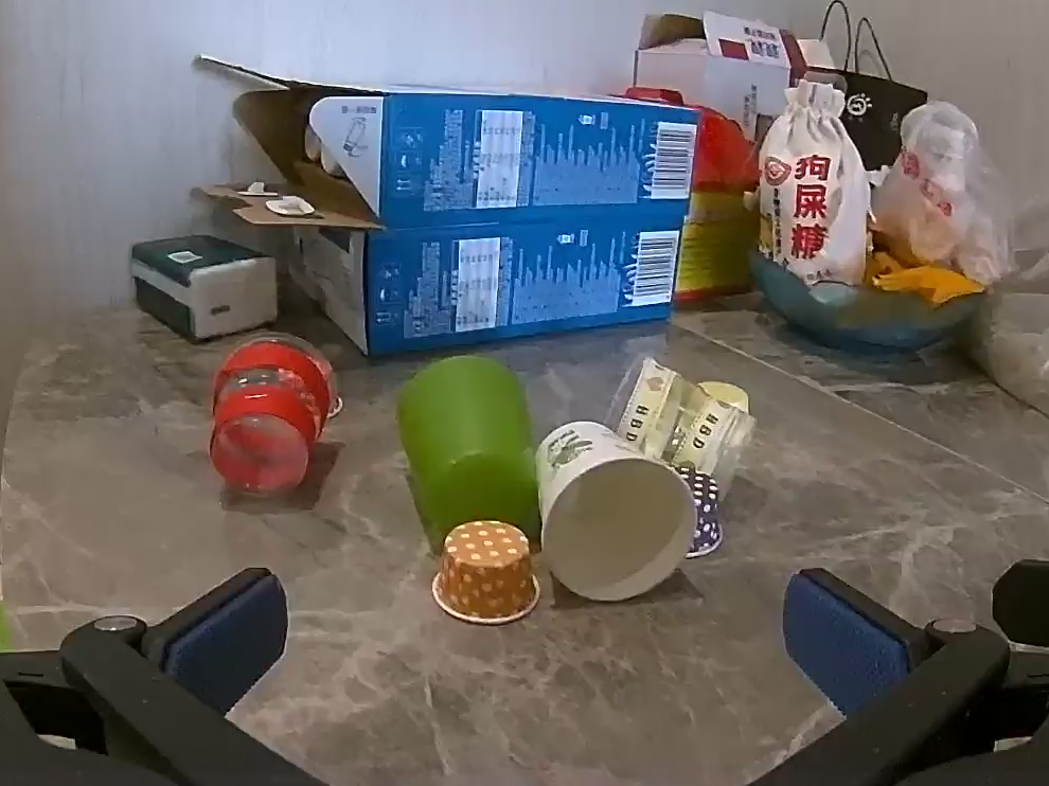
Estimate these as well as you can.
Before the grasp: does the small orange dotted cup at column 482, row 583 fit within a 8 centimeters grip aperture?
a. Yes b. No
a. Yes
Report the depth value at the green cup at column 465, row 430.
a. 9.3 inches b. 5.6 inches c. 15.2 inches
c. 15.2 inches
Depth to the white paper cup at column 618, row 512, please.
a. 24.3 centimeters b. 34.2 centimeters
b. 34.2 centimeters
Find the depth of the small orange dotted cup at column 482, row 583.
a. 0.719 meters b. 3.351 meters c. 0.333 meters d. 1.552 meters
c. 0.333 meters
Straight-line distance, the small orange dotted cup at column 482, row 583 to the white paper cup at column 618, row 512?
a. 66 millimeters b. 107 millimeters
a. 66 millimeters
